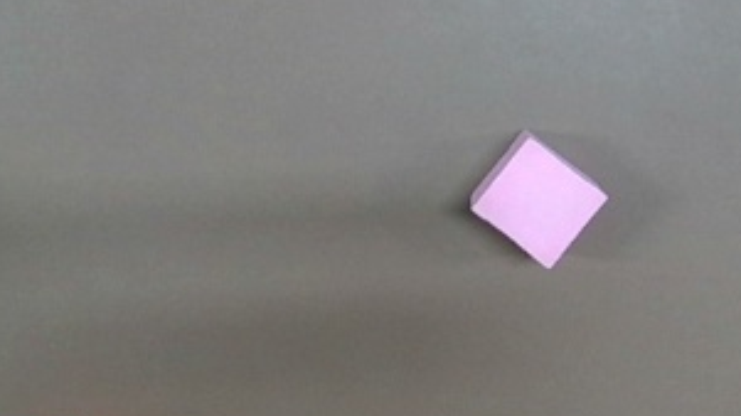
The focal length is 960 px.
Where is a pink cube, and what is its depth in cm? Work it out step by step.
Pixel: (537, 195)
Edge pixels: (496, 167), (579, 233)
Span in the image = √((579 − 496)² + (233 − 167)²) = 106 px
True span ≈ 6.6 cm
Depth = focal length × true span / span in the image = 960 × 6.6 / 106 = 59.8 cm
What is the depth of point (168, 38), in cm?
64.9
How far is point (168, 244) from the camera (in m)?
0.661
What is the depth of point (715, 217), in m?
0.651
